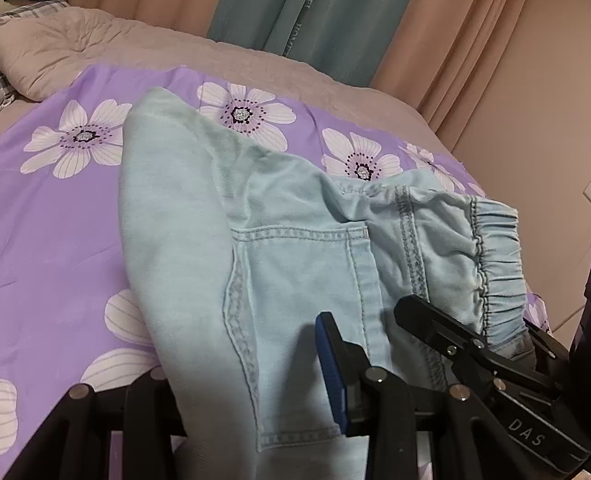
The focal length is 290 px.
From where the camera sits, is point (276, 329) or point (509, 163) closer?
point (276, 329)

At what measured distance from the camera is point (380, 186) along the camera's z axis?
6.48 inches

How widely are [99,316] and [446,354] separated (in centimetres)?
28.3

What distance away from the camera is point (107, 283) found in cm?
24.8

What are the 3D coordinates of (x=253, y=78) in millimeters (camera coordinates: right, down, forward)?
(-123, -503, 774)

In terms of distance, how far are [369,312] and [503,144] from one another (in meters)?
1.67

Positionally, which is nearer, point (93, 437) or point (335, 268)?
point (93, 437)

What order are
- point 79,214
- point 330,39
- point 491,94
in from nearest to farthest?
1. point 79,214
2. point 330,39
3. point 491,94

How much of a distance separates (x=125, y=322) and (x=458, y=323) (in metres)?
0.27

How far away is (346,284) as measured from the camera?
14.4 centimetres

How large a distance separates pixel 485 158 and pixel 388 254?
166.8 centimetres

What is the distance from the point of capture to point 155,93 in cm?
12.2

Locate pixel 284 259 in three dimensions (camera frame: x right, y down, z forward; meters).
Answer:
(-0.005, 0.010, 0.137)

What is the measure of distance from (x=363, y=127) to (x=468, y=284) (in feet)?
2.25

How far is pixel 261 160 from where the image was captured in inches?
5.85

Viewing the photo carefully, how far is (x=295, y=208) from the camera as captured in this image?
5.86 inches

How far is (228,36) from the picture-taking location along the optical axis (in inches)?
40.20

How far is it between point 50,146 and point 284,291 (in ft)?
1.64

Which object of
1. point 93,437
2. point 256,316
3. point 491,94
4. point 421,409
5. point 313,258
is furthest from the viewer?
point 491,94

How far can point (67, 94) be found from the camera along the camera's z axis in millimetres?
365

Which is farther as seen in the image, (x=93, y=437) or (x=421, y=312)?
(x=421, y=312)

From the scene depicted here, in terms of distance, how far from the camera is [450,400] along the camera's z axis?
65 millimetres

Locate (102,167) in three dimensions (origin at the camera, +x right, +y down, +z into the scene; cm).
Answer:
(-29.8, -11.7, 36.0)
